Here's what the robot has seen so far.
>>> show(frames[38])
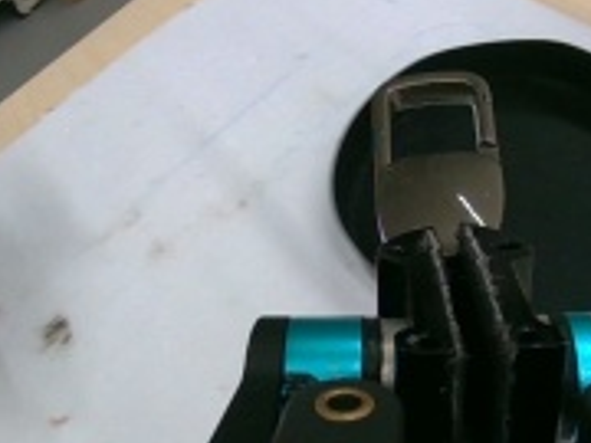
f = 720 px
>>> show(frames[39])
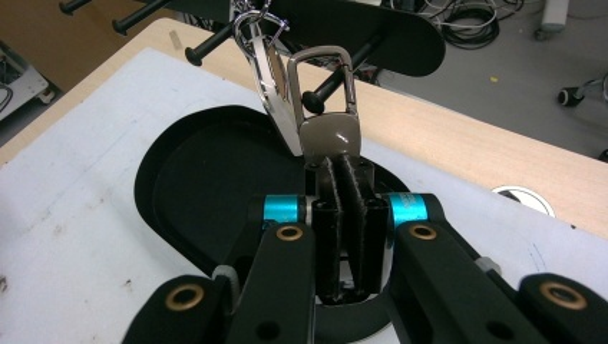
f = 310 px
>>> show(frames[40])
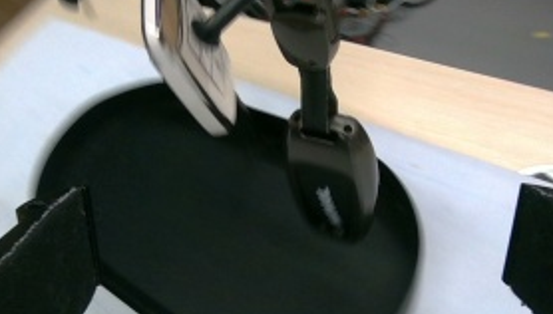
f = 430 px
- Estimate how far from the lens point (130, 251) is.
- approx. 11.8 inches
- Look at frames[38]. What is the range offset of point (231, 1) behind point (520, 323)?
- approx. 17.9 inches
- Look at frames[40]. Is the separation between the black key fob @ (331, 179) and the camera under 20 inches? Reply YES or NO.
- YES
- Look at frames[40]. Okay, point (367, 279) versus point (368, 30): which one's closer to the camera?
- point (367, 279)
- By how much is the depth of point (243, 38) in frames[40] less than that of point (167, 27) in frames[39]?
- 5.4 inches
